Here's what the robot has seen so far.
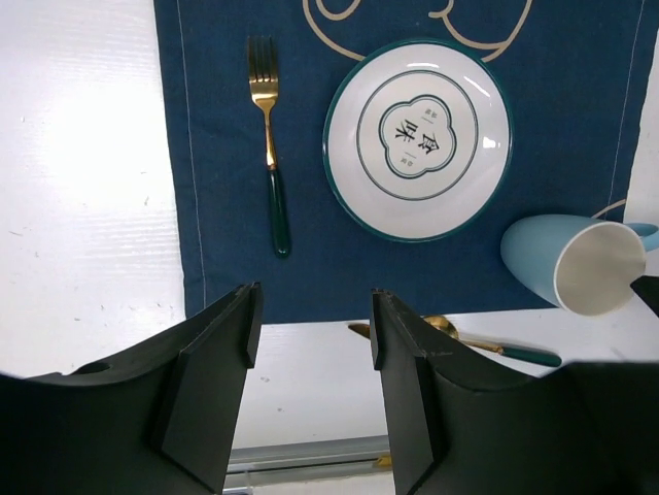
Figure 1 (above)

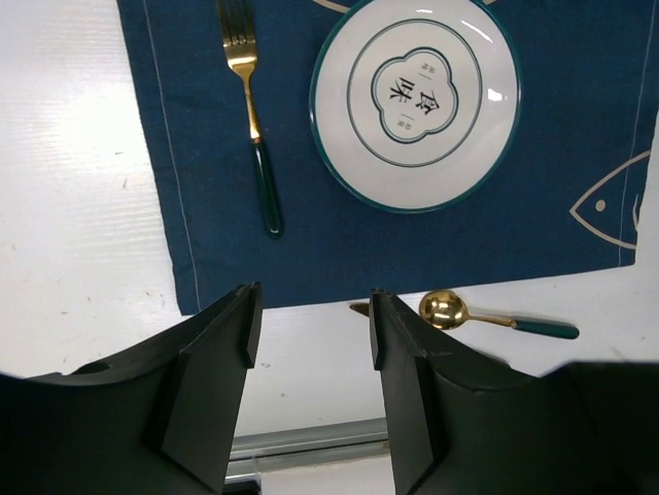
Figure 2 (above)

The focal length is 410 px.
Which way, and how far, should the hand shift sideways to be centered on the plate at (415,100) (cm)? 8cm to the right
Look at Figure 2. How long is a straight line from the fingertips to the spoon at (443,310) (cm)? 29cm
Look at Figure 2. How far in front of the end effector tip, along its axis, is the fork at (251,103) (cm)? 22cm
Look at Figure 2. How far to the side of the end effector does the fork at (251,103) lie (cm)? 6cm to the left
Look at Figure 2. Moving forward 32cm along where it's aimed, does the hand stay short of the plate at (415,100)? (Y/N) N
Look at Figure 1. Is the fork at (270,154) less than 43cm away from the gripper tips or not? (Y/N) Y
